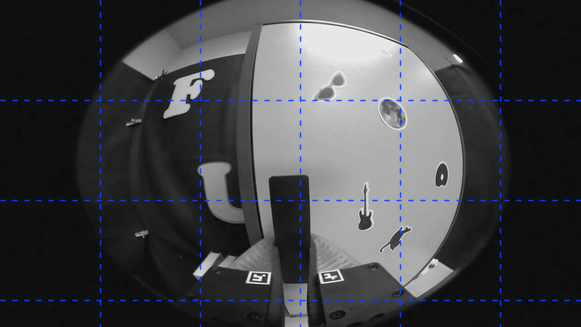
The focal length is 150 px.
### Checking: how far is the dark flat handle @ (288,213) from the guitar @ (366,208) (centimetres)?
8.7 cm

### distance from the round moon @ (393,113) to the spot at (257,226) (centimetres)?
20.9 cm

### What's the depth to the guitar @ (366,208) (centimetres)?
13.8 cm

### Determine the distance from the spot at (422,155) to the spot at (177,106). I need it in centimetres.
92.6 cm

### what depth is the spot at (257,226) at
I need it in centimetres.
13.6 cm

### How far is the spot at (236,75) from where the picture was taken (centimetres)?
56.4 cm

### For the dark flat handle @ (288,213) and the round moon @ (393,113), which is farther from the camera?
The round moon

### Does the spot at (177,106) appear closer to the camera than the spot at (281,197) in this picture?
No

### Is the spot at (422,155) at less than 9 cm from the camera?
No

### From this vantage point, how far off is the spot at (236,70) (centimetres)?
56.2 cm

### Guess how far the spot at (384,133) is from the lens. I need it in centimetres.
13.6 cm

